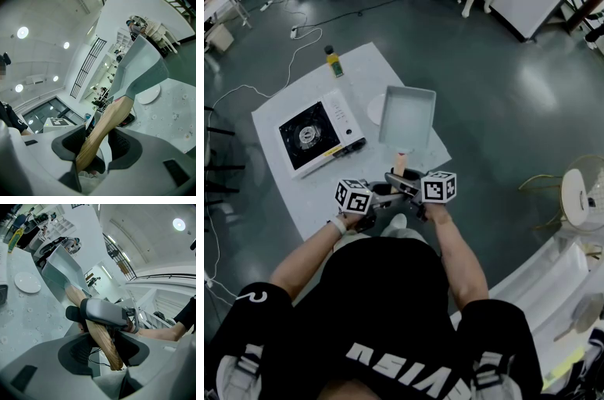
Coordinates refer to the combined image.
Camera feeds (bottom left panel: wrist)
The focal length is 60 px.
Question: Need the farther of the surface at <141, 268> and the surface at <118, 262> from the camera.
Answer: surface at <141, 268>

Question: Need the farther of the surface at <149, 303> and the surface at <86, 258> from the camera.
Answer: surface at <86, 258>

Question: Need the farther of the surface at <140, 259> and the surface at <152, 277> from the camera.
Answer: surface at <140, 259>

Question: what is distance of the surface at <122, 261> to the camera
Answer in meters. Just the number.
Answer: 3.28

